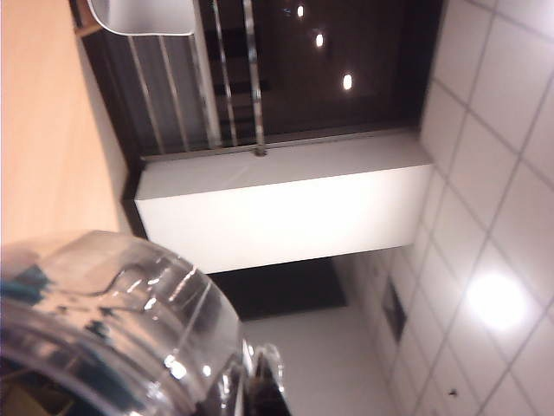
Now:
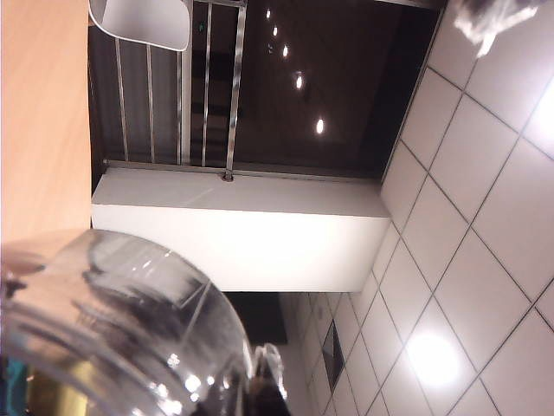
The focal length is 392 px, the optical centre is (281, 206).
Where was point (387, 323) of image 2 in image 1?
[445, 272]
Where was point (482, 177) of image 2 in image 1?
[526, 103]
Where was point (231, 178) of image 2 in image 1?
[264, 153]
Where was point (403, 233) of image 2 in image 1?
[449, 177]
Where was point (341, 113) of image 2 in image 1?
[365, 64]
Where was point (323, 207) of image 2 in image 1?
[360, 165]
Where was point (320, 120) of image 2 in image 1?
[346, 75]
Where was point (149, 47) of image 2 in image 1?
[161, 38]
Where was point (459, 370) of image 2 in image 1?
[525, 309]
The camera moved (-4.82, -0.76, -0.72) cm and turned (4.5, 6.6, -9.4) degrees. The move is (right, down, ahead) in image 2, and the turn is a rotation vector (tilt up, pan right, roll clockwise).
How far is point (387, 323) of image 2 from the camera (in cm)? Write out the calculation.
Same point in image 1: (445, 272)
Lens distortion: small
Corrected for the turn = (445, 272) rotated by (-4.5, -6.6, 9.4) degrees = (382, 323)
Disparity in x = 382 - 387 = -5 px, too small to triangulate
Estimated depth ~ 329.6 cm
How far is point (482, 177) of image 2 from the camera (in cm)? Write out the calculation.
Same point in image 1: (526, 103)
Lens distortion: small
Corrected for the turn = (526, 103) rotated by (-4.5, -6.6, 9.4) degrees = (474, 175)
Disparity in x = 474 - 482 = -8 px, too small to triangulate
Estimated depth ~ 229.1 cm
